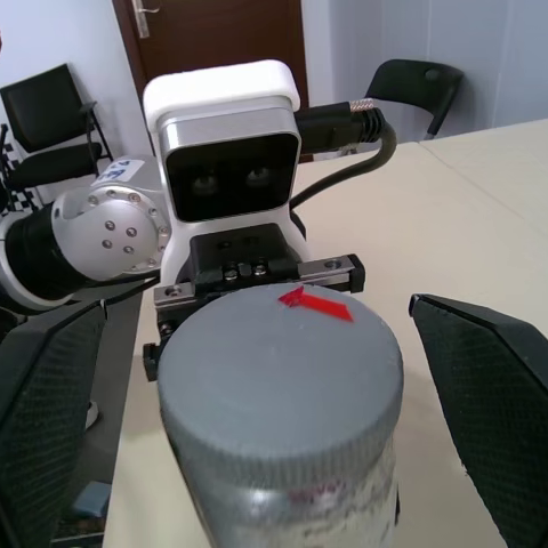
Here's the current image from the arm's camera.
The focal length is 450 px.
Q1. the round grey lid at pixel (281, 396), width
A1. 5 centimetres.

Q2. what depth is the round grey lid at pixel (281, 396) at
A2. 8 centimetres.

